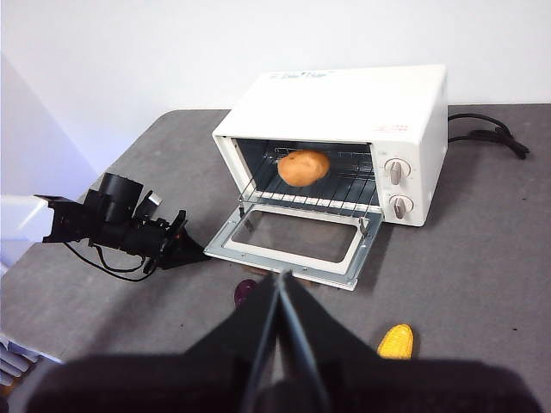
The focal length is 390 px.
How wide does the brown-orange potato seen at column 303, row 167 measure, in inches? About 2.5 inches
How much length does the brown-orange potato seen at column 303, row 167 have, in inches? About 3.6 inches
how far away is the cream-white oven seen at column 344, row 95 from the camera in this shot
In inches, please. About 25.5 inches
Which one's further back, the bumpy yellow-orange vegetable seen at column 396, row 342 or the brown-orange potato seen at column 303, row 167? The brown-orange potato
